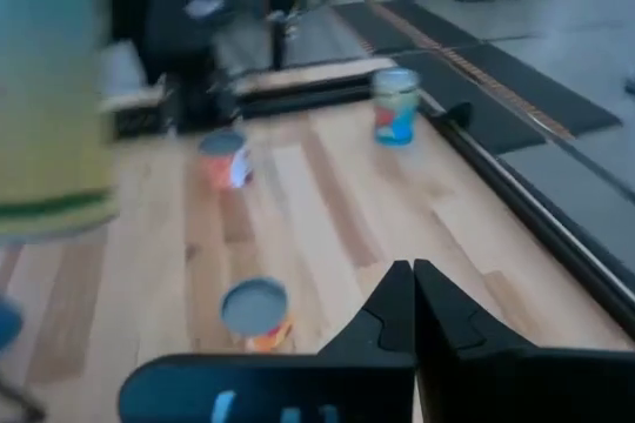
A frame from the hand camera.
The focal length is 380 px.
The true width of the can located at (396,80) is 6.4 cm.
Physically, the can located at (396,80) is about 11.7 cm in length.
